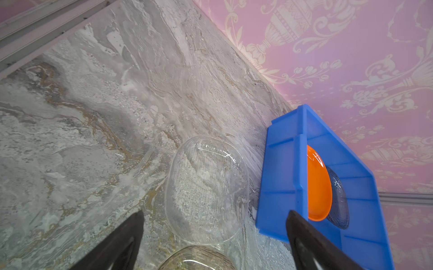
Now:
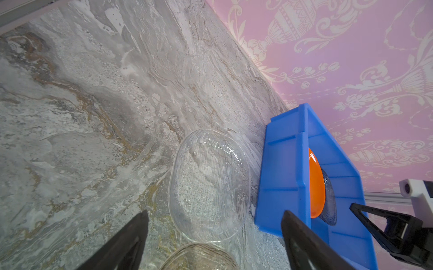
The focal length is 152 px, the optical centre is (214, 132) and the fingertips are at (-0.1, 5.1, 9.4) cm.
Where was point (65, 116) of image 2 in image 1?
[73, 131]
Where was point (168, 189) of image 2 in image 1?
[165, 194]
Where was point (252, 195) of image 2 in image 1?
[253, 198]
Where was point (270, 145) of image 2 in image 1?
[271, 148]
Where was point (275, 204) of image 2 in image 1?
[276, 207]
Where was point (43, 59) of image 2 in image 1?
[54, 84]
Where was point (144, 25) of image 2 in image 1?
[142, 43]
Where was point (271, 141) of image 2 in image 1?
[272, 144]
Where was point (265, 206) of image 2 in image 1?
[266, 209]
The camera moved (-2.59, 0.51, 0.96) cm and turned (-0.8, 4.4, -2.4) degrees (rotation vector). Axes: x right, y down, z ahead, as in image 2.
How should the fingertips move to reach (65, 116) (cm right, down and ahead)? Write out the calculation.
Match in image 1: (73, 131)
Lens distortion: small
With the camera's turn undone = (73, 131) rotated by (0.8, -4.4, 2.4) degrees = (50, 122)
Shift in x = 50 - 65 = -15 px
Pixels from centre = 50 - 214 = -164 px
Depth = (focal length * move right - pixels from centre * move ahead) / shift = (152 * (-2.59) - (-164) * 0.96) / (-15) = (-393.68 - (-157.44)) / (-15) = -236.24 / (-15) = 15.7 cm
Right of the camera = (x - centre x) * depth / focal length = (65 - 214) * 15.7 / 152 = -15.4 cm
Down from the camera = (y - centre y) * depth / focal length = (116 - 132) * 15.7 / 152 = -1.7 cm
From the fingertips = (right, down, depth) - fingertips = (-15.4, -1.7, 15.7) - (-0.1, 5.1, 9.4) = (-15.3, -6.8, 6.3) cm
Between the fingers? no
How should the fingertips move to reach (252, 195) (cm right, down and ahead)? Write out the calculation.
Match in image 1: (253, 198)
Lens distortion: small
With the camera's turn undone = (253, 198) rotated by (0.8, -4.4, 2.4) degrees = (238, 196)
Shift in x = 238 - 252 = -14 px
Pixels from centre = 238 - 214 = 24 px
Depth = (focal length * move right - pixels from centre * move ahead) / shift = (152 * (-2.59) - 24 * 0.96) / (-14) = (-393.68 - 23.04) / (-14) = -416.72 / (-14) = 29.8 cm
Right of the camera ≈ 7.3 cm
Down from the camera ≈ 11.6 cm
From the fingertips = (right, down, depth) - fingertips = (7.3, 11.6, 29.8) - (-0.1, 5.1, 9.4) = (7.4, 6.5, 20.4) cm
Between the fingers? no
